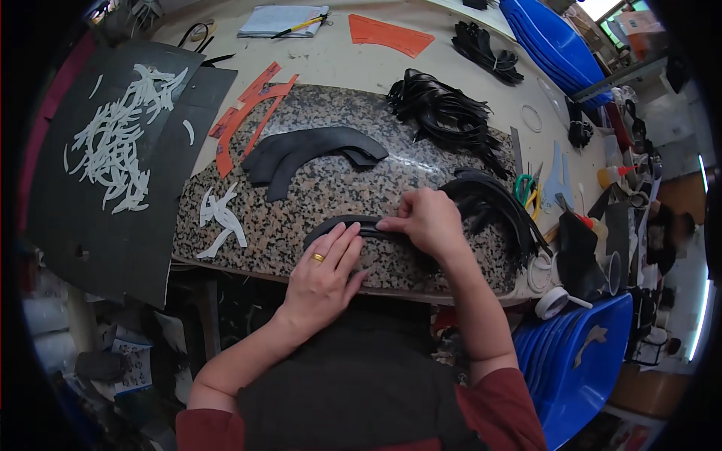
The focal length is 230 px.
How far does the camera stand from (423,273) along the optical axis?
1.186 feet

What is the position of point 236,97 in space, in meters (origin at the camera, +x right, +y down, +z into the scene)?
(-0.269, -0.262, 0.354)

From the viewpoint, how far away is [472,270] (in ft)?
0.885

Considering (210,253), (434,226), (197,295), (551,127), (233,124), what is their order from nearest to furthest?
1. (434,226)
2. (210,253)
3. (233,124)
4. (551,127)
5. (197,295)

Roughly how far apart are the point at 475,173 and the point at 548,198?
0.265m

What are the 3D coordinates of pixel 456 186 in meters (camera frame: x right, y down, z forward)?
(0.145, -0.069, 0.366)

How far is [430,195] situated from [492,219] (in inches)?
7.07

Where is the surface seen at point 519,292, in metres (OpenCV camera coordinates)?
(0.320, 0.139, 0.405)

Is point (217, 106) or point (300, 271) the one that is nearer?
point (300, 271)

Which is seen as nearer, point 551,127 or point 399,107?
point 399,107

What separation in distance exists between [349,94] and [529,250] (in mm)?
458

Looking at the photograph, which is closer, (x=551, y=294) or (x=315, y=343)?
(x=315, y=343)

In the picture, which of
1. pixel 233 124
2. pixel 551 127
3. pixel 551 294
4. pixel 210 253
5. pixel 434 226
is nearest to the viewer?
pixel 434 226

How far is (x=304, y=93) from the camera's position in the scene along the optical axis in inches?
14.28

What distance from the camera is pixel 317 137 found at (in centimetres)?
34.4

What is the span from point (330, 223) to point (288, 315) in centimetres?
14.8

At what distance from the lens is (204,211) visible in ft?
1.021

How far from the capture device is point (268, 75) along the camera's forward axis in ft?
1.212

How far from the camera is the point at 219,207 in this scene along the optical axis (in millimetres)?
317

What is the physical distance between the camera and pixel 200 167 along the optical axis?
331 millimetres

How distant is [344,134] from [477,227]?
0.922 feet

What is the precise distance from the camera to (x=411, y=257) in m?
0.363

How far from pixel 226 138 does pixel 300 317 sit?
0.327 meters
